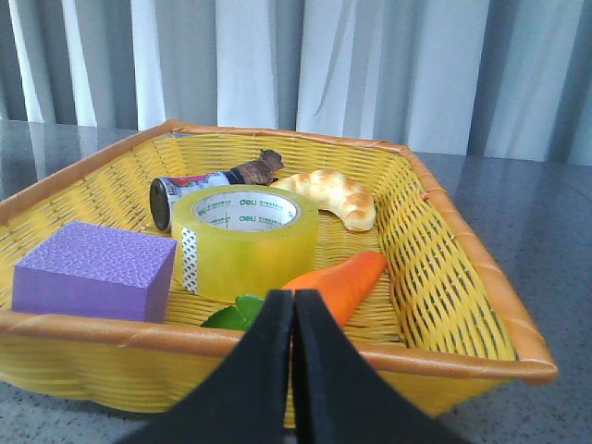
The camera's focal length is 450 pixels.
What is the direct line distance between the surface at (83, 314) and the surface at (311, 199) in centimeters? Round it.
~27 centimetres.
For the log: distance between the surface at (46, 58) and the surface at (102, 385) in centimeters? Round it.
~71 centimetres.
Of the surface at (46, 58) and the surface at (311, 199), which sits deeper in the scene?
The surface at (46, 58).
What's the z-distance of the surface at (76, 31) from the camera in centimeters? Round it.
~71 centimetres.
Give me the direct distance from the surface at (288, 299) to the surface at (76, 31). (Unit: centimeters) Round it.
~76 centimetres.
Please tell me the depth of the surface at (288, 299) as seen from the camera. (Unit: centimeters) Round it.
~10 centimetres.
